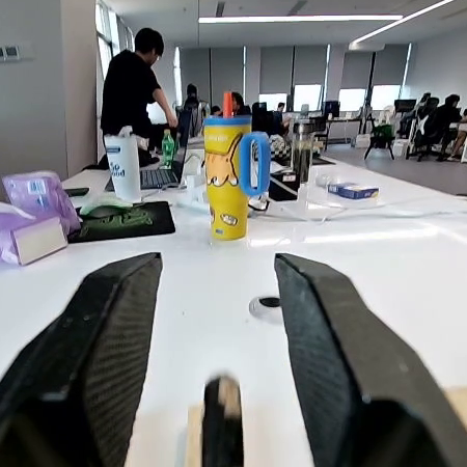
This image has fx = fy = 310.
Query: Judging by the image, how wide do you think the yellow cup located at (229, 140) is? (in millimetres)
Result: 111mm
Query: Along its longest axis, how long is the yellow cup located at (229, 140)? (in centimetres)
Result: 20.9cm
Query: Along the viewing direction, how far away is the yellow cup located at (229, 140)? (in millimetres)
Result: 517mm
